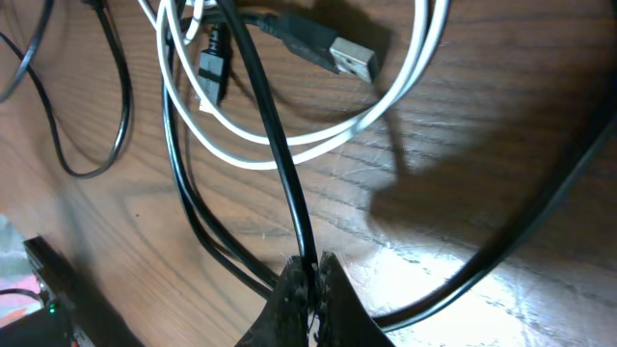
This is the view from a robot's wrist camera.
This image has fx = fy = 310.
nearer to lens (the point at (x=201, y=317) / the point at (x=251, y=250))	point at (x=251, y=250)
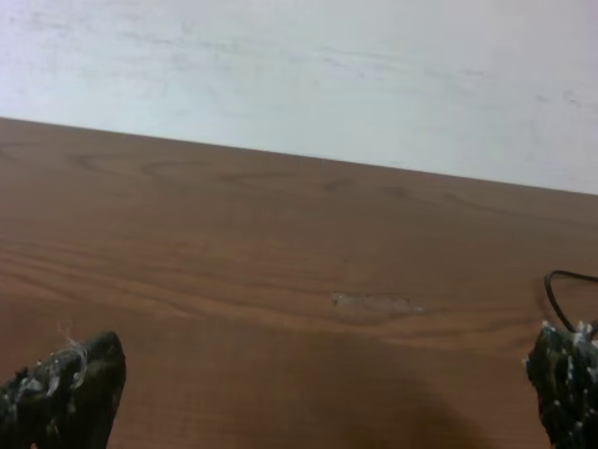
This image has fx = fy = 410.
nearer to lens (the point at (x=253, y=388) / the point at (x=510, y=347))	point at (x=253, y=388)
